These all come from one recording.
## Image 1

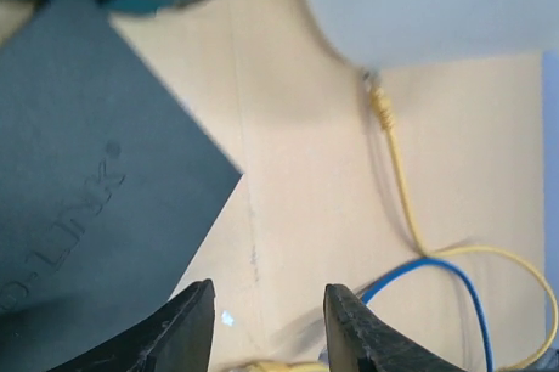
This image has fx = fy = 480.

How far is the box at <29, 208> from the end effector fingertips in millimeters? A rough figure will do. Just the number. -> 81
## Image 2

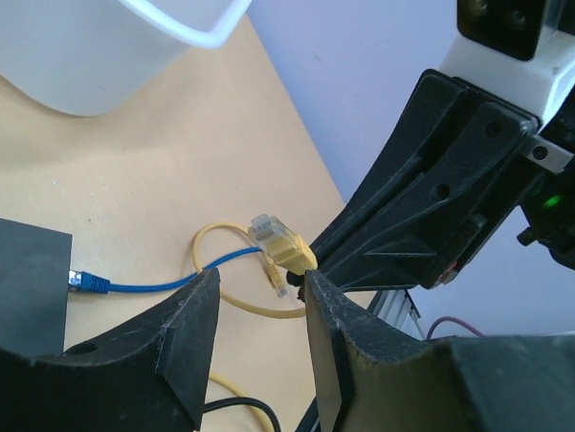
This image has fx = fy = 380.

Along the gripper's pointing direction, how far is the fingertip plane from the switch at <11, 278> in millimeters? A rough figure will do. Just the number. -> 37
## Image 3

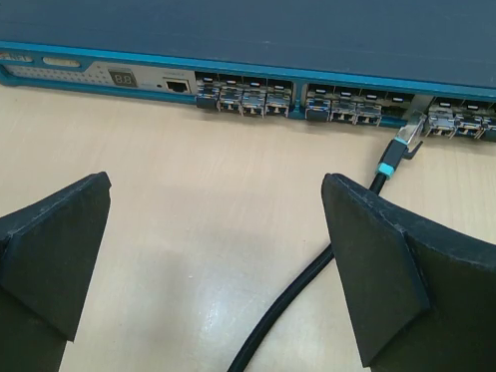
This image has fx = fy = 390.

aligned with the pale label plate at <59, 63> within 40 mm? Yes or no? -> No
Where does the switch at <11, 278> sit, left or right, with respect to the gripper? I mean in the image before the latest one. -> left
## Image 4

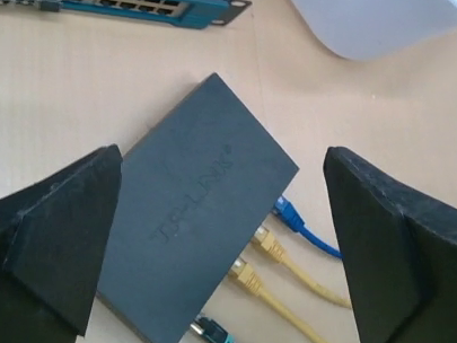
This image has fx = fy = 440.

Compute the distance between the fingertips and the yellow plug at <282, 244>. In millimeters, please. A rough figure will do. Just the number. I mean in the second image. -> 18
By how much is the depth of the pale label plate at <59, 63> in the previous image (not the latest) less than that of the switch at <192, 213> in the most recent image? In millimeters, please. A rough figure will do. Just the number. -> 38
